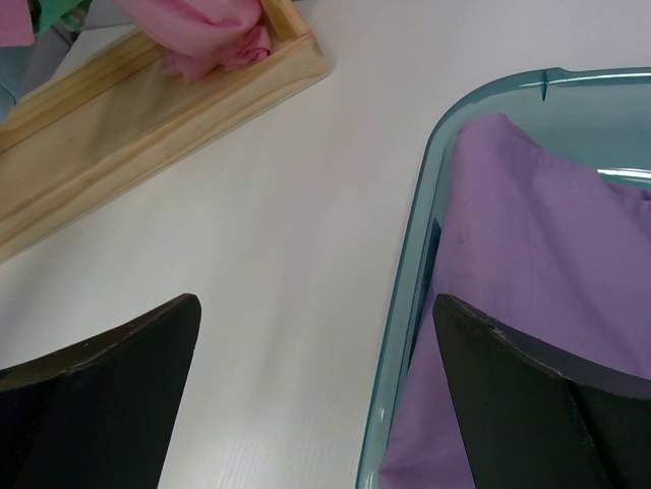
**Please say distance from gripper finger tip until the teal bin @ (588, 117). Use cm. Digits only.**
26.2

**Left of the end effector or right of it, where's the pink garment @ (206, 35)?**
left

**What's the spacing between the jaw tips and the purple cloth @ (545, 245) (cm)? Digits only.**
15.9

